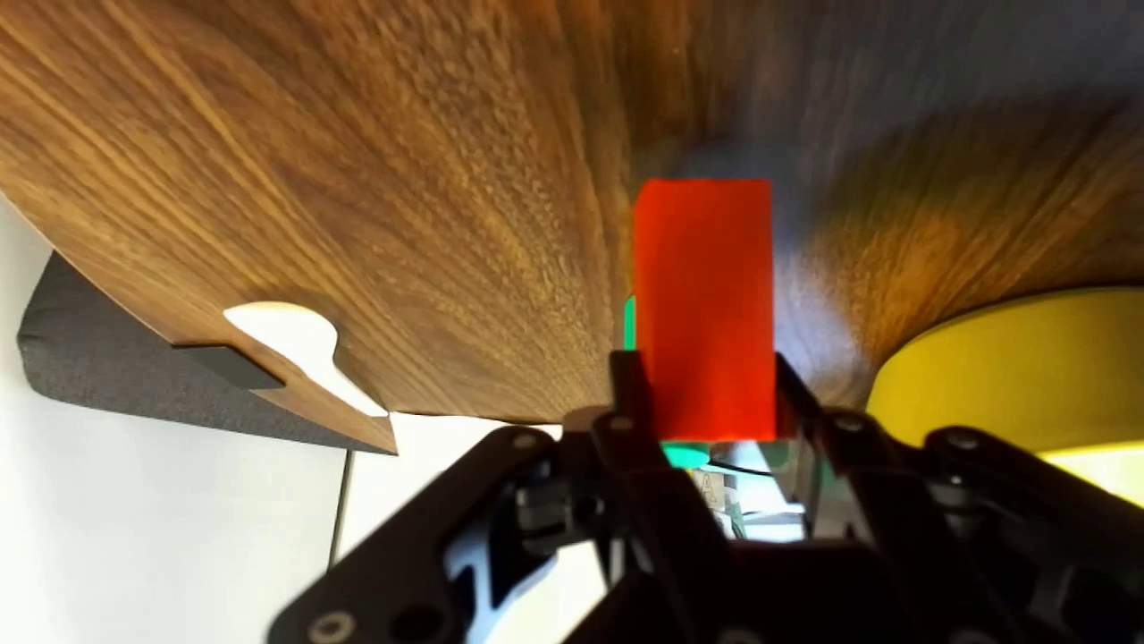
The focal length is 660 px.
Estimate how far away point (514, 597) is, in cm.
11.4
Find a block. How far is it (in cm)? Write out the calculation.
Location: (706, 295)
Edges: (696, 180), (714, 443)
Size in the image = sqrt((714 - 696)**2 + (443 - 180)**2) = 264 px
True size ~ 6.1 cm
Depth = focal length * true size / size in the image = 660 * 6.1 / 264 = 15.2 cm
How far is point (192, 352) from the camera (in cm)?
29.5
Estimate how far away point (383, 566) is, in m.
0.09
